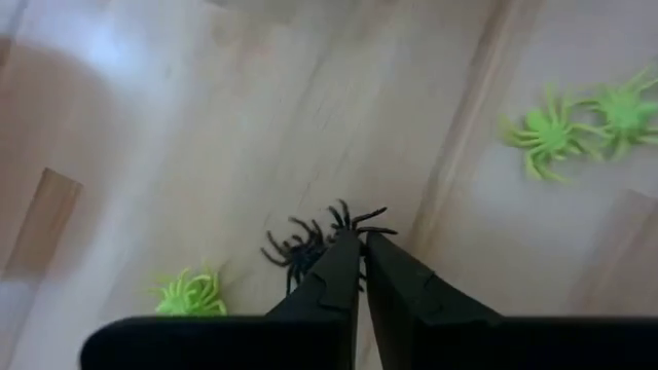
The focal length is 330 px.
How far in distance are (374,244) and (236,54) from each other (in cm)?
9.9

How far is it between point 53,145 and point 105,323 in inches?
3.33

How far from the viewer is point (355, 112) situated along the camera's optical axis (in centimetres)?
12.9

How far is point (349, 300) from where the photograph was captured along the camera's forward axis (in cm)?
6.3

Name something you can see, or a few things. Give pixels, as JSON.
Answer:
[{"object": "black spider", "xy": [348, 225]}]

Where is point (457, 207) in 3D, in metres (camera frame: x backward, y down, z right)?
(-0.120, 0.007, 0.045)

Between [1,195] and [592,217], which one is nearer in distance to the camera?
[592,217]

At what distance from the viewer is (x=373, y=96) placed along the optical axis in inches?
5.03

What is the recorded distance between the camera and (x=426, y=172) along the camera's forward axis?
12.3 cm

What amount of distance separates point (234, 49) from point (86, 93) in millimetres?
74

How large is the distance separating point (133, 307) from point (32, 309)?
52 millimetres

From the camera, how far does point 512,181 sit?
0.117 metres

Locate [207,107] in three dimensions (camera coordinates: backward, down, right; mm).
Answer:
(-140, -34, -52)

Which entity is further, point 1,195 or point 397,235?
point 1,195

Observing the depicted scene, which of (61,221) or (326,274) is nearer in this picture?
(326,274)

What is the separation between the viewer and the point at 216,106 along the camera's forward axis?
0.456 ft

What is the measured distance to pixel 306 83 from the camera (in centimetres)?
13.3

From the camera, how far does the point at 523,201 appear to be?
4.57 inches
